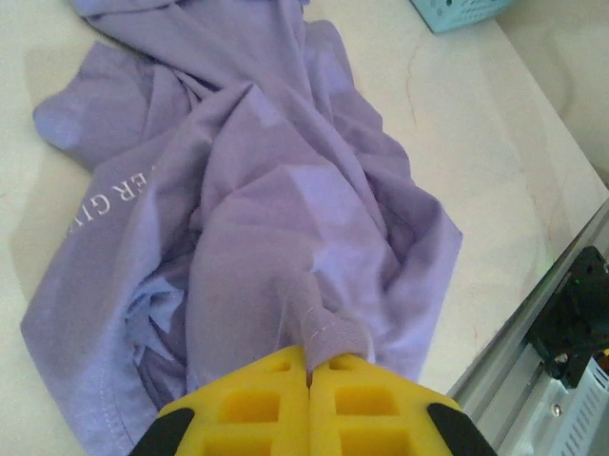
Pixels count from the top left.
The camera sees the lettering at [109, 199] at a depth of 20.7 cm.
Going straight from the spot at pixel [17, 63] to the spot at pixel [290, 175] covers 20.1 cm.
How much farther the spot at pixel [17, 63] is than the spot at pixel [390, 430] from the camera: 18.5 cm.
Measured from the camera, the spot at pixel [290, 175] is 20.4 cm away.
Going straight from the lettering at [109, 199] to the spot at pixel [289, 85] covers 15.8 cm.
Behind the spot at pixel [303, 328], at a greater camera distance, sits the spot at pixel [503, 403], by 24.4 cm.
